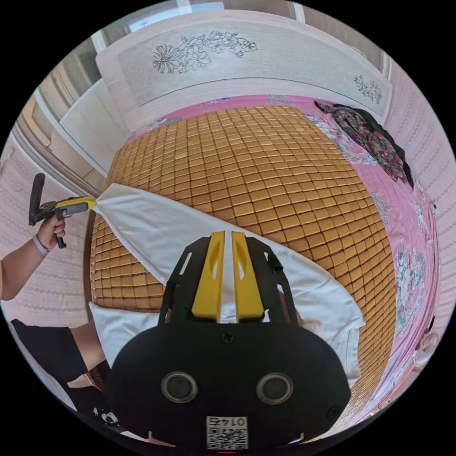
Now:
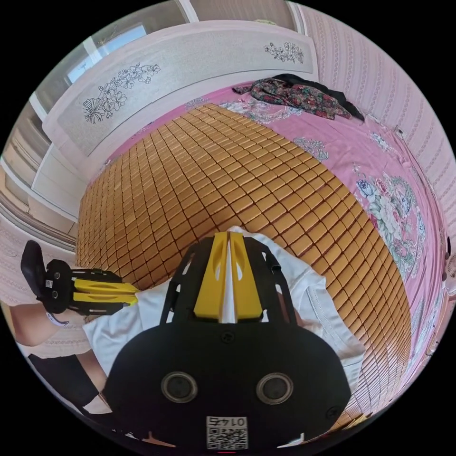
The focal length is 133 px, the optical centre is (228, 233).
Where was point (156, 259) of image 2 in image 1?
hidden
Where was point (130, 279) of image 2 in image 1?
hidden
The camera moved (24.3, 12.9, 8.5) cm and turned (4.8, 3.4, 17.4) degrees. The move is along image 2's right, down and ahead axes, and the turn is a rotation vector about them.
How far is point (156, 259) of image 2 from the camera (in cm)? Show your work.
In image 1: hidden, so can't triangulate
Depth by eye ≈ 21.4 cm
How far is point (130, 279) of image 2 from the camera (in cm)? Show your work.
In image 1: hidden, so can't triangulate
Depth by eye ≈ 21.0 cm
